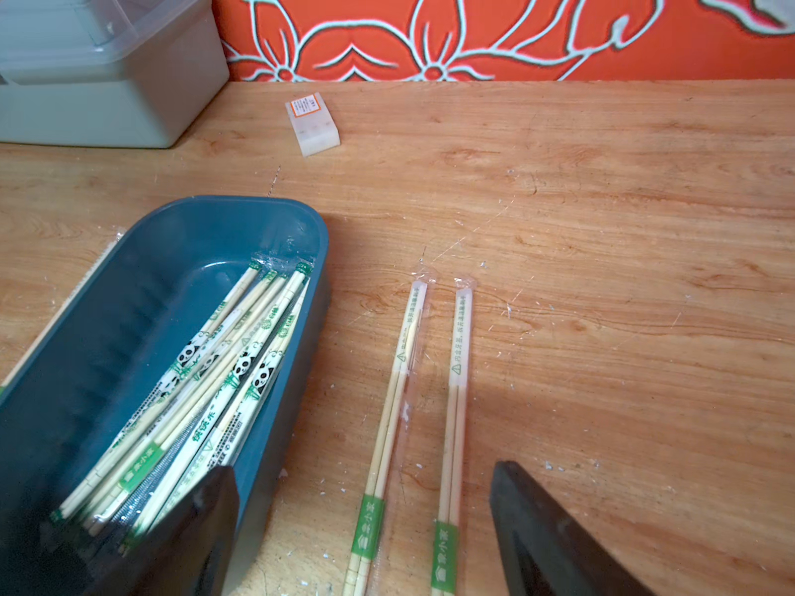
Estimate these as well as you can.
What's the z-distance of the small white block from the camera? 0.419 metres
How much up-down offset separates the small white block from the TCP's approach line in the tool frame? 0.085 metres up
How far across, left or right, is the small white block from the jaws? 0.073 metres left
